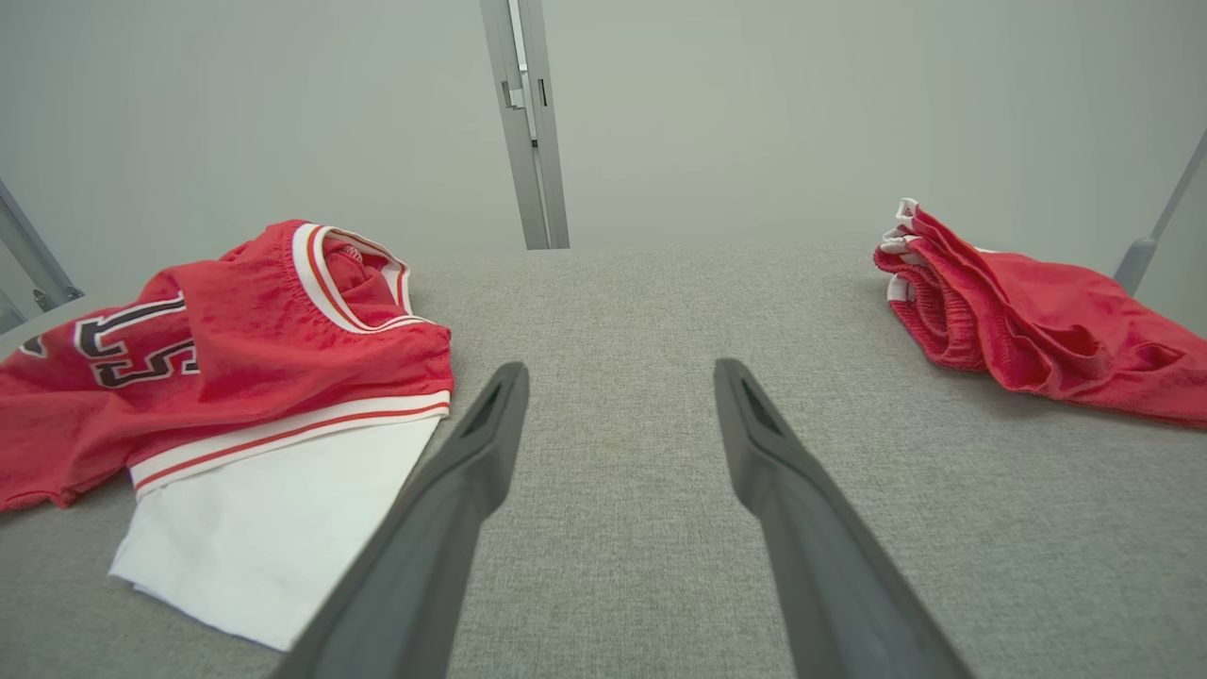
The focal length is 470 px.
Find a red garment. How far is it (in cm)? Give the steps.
Pixel: (270, 350)
Edges: (182, 265), (234, 459)
Size in the image = sqrt((234 - 182)^2 + (459 - 265)^2) = 201 px
Physical size: about 11.0 cm
Distance from the camera = focal length * physical size / size in the image = 470 * 11.0 / 201 = 25.7 cm
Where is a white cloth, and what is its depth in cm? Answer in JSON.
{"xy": [245, 540], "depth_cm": 21.0}
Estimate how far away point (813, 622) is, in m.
0.064
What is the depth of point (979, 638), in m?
0.163
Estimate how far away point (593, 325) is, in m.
0.332
